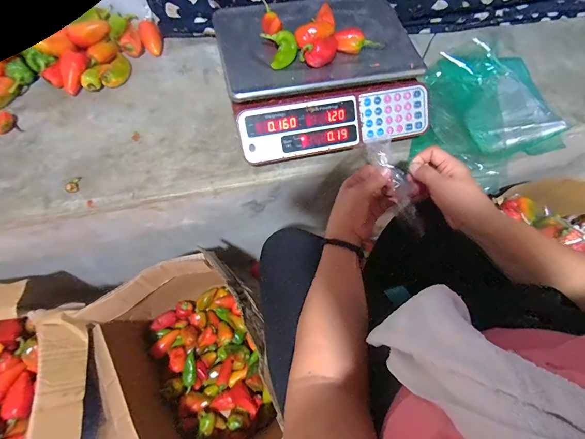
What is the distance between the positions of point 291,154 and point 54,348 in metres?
0.541

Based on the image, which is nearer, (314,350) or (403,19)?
(314,350)

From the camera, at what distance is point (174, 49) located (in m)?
0.686

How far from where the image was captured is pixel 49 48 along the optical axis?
1.931 feet

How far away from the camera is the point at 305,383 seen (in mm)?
291

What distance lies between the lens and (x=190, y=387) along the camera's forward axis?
74.0 centimetres

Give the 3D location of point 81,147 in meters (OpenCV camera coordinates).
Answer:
(-0.387, -0.132, 0.554)

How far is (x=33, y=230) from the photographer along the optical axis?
507 millimetres

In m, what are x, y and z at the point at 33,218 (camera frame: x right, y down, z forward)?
(-0.416, -0.002, 0.484)

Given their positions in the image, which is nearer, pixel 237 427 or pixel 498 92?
pixel 498 92

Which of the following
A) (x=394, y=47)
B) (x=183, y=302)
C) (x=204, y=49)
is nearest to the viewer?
(x=394, y=47)

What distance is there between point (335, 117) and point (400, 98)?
124 millimetres

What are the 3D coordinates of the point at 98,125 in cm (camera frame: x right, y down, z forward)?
(-37.2, -18.1, 57.7)

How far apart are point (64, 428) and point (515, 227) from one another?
755 mm

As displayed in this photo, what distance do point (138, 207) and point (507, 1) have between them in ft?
3.144

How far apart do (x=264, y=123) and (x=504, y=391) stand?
460mm

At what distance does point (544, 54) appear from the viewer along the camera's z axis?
0.717 metres

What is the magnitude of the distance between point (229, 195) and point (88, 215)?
0.239 meters

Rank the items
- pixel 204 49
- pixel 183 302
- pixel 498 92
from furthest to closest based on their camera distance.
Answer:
pixel 183 302 → pixel 204 49 → pixel 498 92

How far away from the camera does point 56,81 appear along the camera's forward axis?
59.3 cm

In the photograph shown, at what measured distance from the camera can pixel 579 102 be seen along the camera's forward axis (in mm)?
651

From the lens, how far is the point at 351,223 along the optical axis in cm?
40.9

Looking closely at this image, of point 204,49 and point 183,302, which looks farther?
point 183,302
